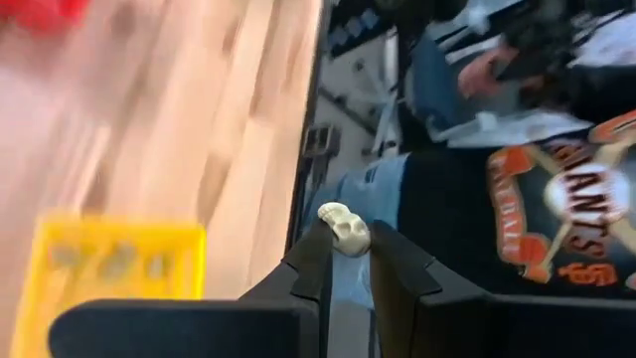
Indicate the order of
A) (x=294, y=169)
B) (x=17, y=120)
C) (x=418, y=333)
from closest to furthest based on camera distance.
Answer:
1. (x=418, y=333)
2. (x=17, y=120)
3. (x=294, y=169)

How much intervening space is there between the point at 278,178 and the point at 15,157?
0.265 meters

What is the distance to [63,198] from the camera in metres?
0.256

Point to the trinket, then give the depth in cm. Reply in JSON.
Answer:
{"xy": [344, 229], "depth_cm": 10.1}

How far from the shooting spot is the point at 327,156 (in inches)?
18.13

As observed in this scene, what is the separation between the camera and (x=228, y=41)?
411 mm

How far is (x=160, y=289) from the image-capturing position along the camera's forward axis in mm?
296

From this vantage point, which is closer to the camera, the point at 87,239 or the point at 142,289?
the point at 87,239

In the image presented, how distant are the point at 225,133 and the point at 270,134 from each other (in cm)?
7.4

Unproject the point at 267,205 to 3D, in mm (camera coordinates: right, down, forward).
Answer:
(-67, 31, 416)

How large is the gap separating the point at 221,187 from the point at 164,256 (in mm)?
98

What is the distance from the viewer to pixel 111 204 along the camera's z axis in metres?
0.282

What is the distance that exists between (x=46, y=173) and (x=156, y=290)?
133 mm

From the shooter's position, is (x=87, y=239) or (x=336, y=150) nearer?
(x=87, y=239)

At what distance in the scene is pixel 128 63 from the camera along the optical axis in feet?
1.026

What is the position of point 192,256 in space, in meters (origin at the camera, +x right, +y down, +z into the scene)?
(-0.112, 0.066, 0.282)

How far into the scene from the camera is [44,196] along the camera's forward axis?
0.812 feet

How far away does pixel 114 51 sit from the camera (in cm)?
30.5
